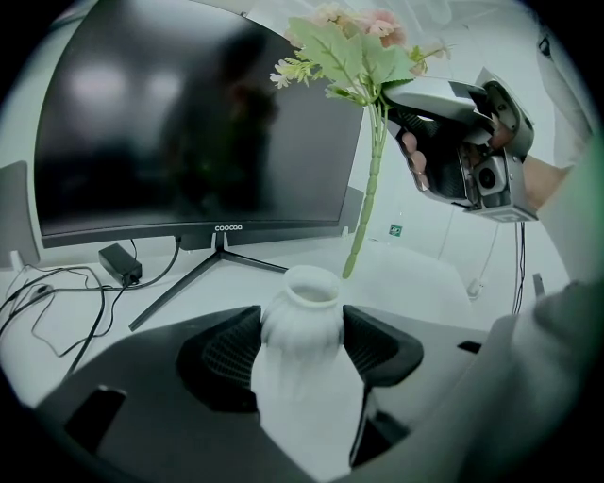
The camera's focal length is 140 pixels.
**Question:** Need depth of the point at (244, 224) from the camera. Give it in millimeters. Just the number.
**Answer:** 240

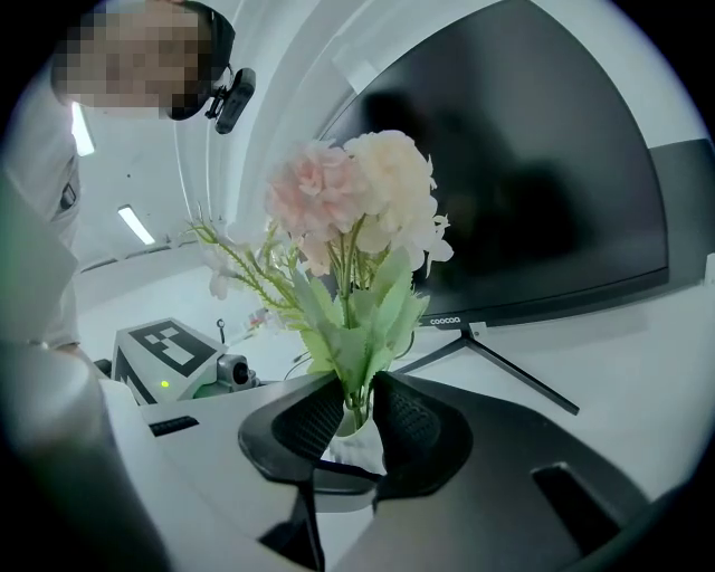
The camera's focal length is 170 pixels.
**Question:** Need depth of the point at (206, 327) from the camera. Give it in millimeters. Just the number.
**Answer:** 2449

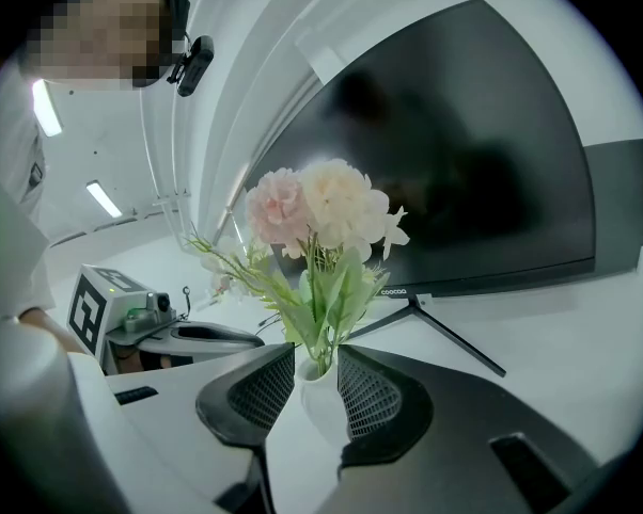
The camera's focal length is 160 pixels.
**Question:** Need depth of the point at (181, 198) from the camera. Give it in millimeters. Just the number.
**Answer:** 1313

